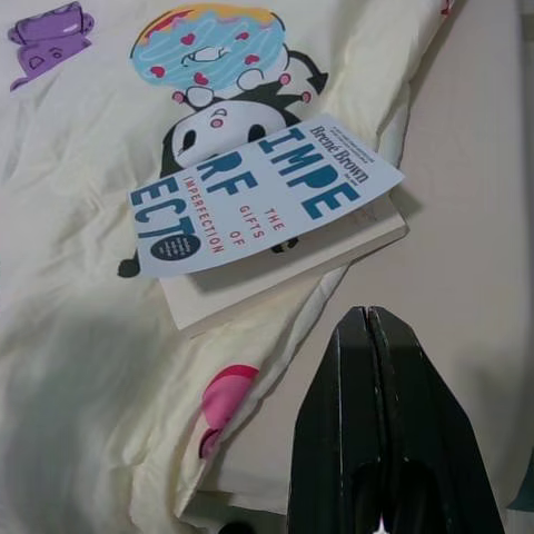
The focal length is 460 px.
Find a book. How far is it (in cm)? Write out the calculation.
Position in the image: (233, 206)
Endpoints: (138, 248), (375, 154)
Span in the image = sqrt((375 - 138)^2 + (248 - 154)^2) = 255 px
Real span: about 19.6 cm
Distance = focal length * real span / span in the image = 460 * 19.6 / 255 = 35.4 cm
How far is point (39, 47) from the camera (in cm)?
48.6
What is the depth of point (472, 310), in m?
0.352
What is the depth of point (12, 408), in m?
0.317
